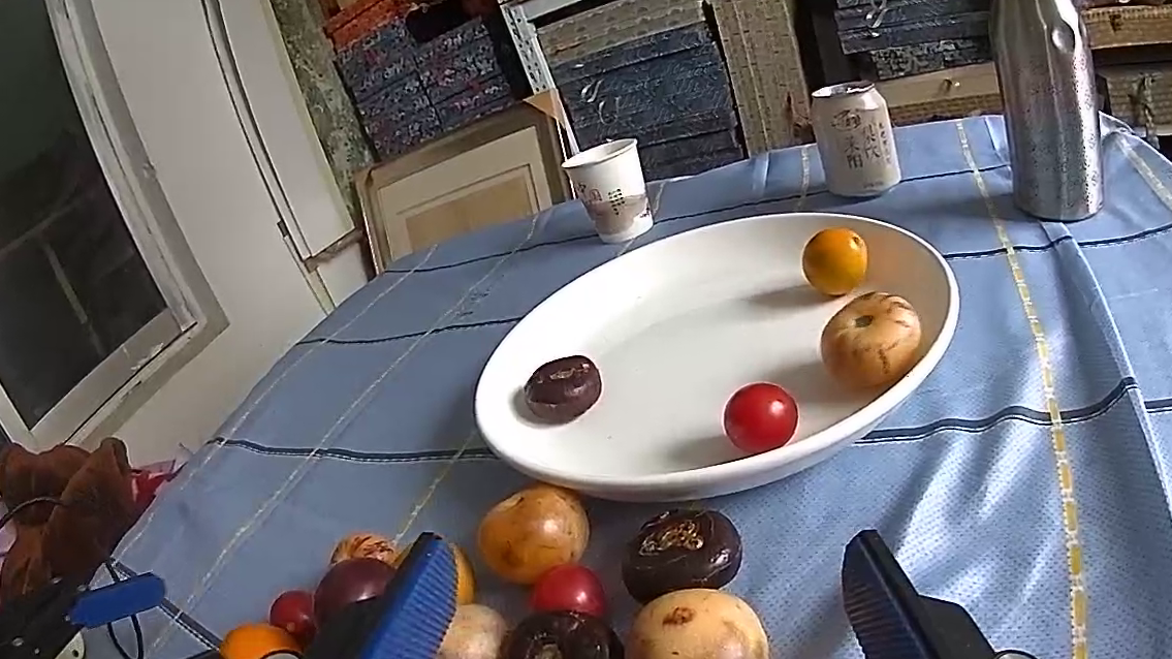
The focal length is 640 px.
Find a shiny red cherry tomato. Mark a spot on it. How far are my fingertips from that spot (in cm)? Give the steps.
Where the fingertips would meet: pixel (657, 551), depth ≈ 12.9 cm
Shiny red cherry tomato: pixel (760, 414), depth ≈ 25.2 cm
Ahead = object depth - fingertip depth = 25.2 - 12.9 = 12.3 cm
Right of the fingertips ≈ 4.2 cm
Down from the fingertips ≈ -2.1 cm
Straight-line distance = √(ahead² + right² + down²) = √(12.3² + 4.2² + (-2.1)²) = 13.2 cm
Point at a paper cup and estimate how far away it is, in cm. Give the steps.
Position in the image: (605, 177)
Opposite edges: (583, 204), (643, 181)
Apparent size = √((643 - 583)² + (204 - 181)²) = 64 px
Real size ≈ 5.9 cm
Distance from the camera = focal length × real size / apparent size = 640 × 5.9 / 64 = 59.0 cm
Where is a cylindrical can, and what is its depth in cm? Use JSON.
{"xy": [852, 112], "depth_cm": 45.3}
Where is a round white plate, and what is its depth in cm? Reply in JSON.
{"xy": [702, 312], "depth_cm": 39.8}
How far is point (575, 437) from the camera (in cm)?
32.2
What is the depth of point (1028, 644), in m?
0.16
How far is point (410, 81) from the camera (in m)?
1.53
